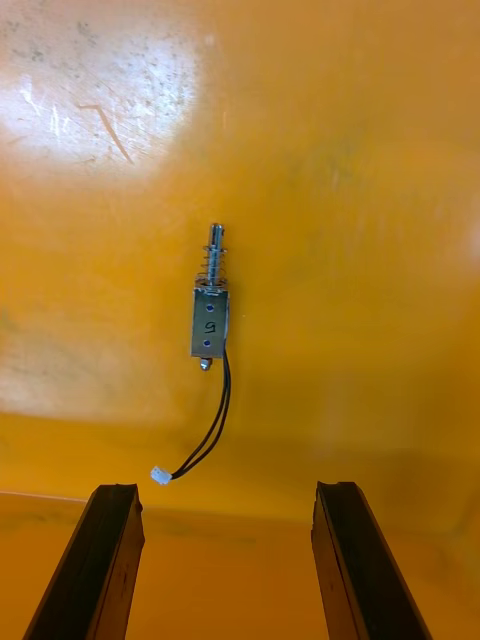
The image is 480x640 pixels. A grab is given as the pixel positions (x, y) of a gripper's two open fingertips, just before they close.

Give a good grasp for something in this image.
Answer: [[166, 295], [253, 302]]

